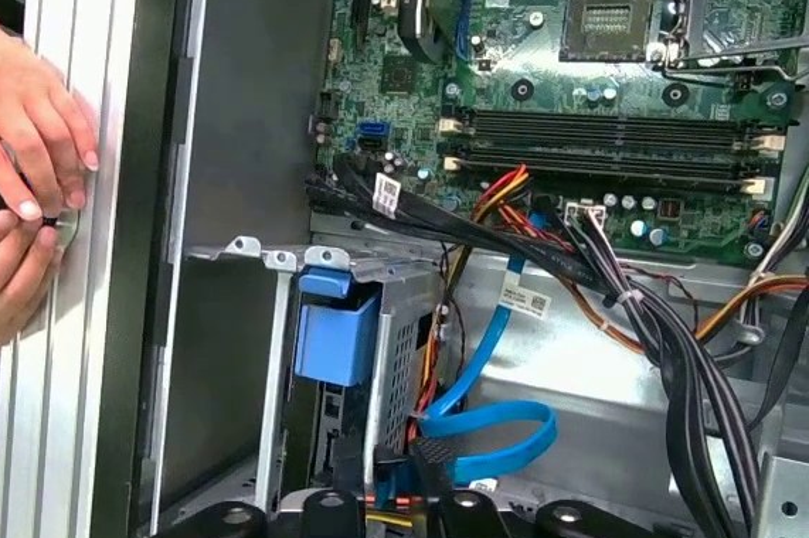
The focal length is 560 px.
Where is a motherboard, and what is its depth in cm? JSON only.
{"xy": [608, 46], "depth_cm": 29.0}
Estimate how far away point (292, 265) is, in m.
0.201
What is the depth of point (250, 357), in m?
0.313
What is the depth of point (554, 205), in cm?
26.5
